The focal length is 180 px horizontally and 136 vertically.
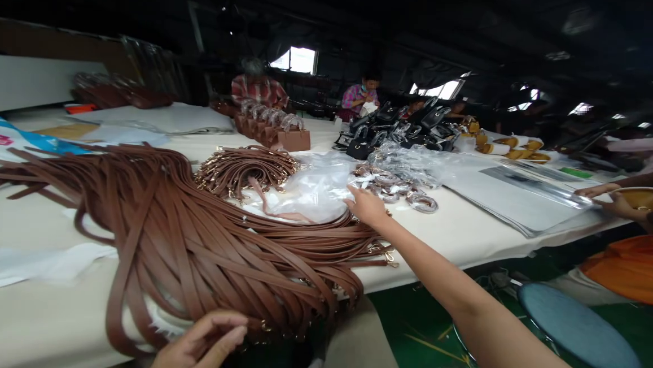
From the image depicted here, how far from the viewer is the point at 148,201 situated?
1.559 feet

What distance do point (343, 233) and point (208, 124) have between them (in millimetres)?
1177

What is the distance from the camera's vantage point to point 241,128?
1068 millimetres

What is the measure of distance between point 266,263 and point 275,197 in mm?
272

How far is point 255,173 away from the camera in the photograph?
648 millimetres

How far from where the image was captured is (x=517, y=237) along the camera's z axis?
1.889 ft

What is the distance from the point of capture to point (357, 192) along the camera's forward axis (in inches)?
16.93

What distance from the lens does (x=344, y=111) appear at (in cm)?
184.4

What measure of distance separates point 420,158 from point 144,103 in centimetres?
164.9

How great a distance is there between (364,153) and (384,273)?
2.241 ft

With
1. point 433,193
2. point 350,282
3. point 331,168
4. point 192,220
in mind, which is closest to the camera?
point 350,282

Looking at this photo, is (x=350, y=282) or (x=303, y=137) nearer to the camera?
(x=350, y=282)

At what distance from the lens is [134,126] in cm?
83.3

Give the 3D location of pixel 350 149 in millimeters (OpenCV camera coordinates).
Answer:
(128, -245, 910)

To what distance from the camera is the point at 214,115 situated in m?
1.241

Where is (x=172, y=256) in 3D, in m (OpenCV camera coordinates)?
(-0.279, 0.173, 0.353)

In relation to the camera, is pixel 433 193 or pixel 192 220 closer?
pixel 192 220

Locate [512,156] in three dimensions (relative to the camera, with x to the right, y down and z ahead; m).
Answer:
(1.874, -0.367, 1.619)

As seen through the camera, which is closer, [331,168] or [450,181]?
[331,168]

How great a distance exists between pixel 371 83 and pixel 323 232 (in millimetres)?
1763

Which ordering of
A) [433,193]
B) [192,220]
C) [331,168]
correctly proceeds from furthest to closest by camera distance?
[433,193], [331,168], [192,220]

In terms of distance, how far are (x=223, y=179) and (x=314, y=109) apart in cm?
280.1

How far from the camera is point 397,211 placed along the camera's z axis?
602 mm
